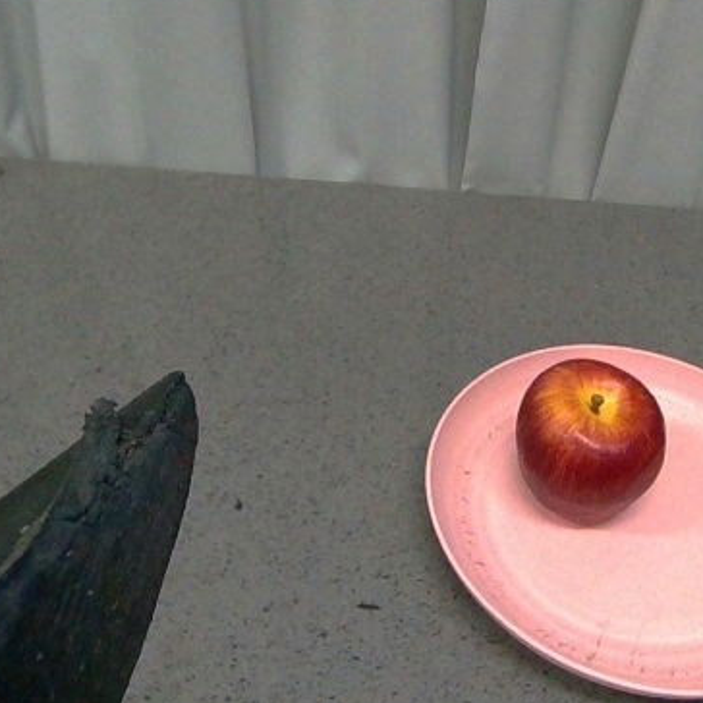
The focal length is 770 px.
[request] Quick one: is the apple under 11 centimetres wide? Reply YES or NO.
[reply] YES
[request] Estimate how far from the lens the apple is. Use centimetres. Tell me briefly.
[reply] Around 38.8 centimetres.
